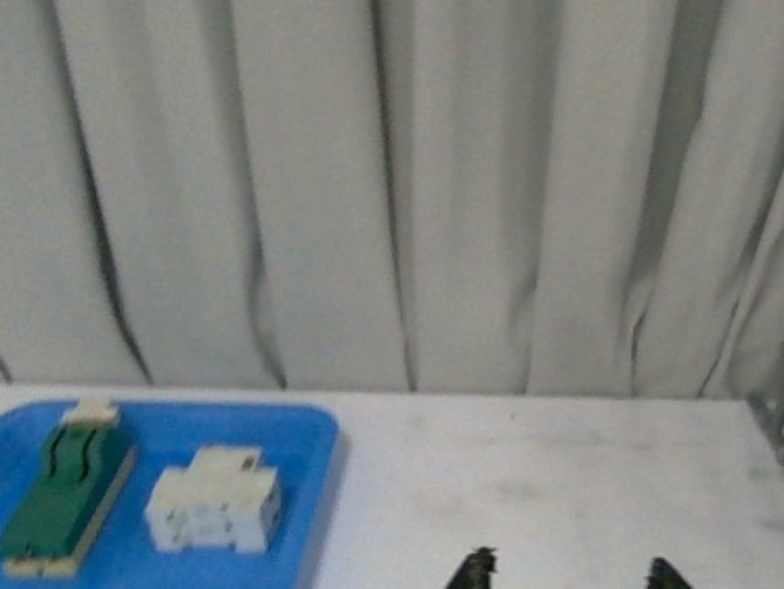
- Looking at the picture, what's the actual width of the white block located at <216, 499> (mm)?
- 81mm
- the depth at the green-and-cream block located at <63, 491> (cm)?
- 54.5cm
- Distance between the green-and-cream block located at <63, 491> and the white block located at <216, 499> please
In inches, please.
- 4.3in
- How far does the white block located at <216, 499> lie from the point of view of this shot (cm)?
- 52.7cm
